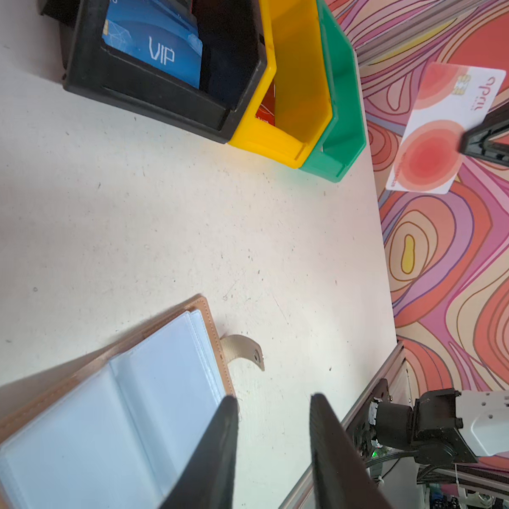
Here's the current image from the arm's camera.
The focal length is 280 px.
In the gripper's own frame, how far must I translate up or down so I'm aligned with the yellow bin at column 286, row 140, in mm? Up 50 mm
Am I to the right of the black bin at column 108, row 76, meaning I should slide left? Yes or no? Yes
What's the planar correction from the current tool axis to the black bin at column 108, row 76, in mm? Left 90 mm; up 98 mm
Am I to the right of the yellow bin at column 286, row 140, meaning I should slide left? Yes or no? No
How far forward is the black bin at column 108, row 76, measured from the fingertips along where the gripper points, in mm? 121 mm
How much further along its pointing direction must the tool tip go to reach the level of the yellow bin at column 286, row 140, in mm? 254 mm
